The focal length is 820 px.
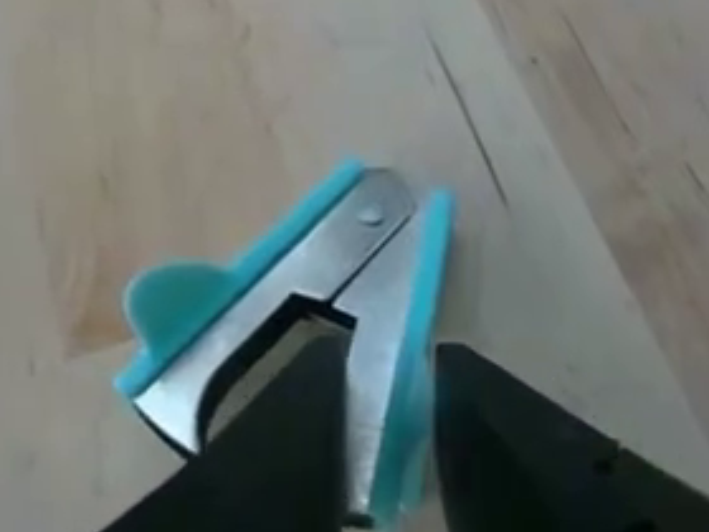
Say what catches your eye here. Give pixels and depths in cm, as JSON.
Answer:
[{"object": "teal stapler remover", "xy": [262, 279], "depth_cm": 12.4}]

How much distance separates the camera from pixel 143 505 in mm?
64

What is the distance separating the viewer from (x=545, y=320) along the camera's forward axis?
0.133 meters

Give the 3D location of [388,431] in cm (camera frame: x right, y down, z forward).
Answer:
(0.4, 2.2, 11.2)

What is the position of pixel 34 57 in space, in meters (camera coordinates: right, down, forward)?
(-0.066, -0.043, 0.165)

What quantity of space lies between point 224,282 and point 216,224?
26mm

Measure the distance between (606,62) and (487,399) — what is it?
8.5 centimetres

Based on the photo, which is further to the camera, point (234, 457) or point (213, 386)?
point (213, 386)

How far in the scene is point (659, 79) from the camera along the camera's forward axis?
0.146 m

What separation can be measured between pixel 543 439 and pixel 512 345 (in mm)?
55

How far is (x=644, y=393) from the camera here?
12.7 centimetres

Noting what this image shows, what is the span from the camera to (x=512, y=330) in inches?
5.24

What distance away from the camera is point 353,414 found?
0.113m

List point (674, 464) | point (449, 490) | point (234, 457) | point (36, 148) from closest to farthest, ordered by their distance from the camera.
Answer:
point (234, 457)
point (449, 490)
point (674, 464)
point (36, 148)

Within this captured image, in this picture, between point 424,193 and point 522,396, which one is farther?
point 424,193

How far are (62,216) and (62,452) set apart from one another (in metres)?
0.044

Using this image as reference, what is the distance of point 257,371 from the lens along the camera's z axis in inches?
4.74

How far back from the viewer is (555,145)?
0.144m
